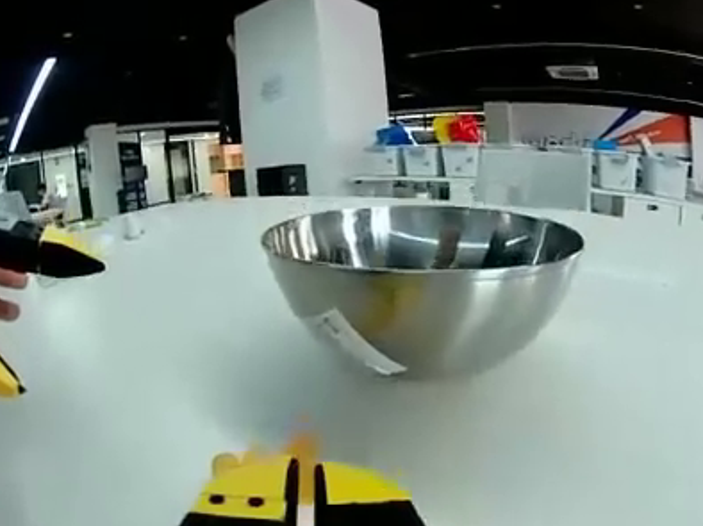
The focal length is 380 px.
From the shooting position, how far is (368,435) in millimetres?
183

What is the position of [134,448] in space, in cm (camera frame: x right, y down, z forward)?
(-11.3, 10.0, 15.8)

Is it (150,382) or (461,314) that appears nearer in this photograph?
(461,314)

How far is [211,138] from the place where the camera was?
17.697 ft

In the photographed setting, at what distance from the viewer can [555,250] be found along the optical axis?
0.22 meters

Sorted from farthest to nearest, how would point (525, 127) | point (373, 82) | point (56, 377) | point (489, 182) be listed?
point (525, 127) > point (373, 82) > point (489, 182) > point (56, 377)

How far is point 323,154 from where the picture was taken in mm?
2860

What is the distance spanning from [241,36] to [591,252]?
3667 millimetres

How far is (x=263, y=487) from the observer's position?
0.08 metres

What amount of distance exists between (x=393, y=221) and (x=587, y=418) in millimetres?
208

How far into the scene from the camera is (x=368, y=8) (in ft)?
10.36

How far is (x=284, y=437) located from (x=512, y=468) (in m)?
0.12

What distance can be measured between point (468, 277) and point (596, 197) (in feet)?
7.80

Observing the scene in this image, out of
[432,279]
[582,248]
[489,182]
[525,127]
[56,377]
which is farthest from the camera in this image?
[525,127]

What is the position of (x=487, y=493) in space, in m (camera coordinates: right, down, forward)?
(0.065, 0.101, 0.138)

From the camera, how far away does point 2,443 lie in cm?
13.2

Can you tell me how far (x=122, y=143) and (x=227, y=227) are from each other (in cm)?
596.4

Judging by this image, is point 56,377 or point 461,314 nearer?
point 461,314

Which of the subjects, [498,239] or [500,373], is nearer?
[500,373]

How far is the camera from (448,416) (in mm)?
197

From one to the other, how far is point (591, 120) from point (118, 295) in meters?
8.22

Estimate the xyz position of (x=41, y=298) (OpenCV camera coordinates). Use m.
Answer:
(-0.423, 0.046, 0.387)

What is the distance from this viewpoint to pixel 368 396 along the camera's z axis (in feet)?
0.72
